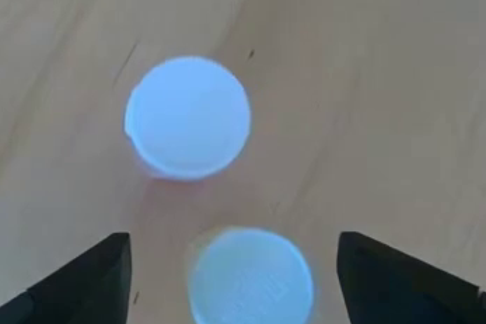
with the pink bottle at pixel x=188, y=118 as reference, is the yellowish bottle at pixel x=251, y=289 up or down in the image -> down
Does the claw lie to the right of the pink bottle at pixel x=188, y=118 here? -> yes
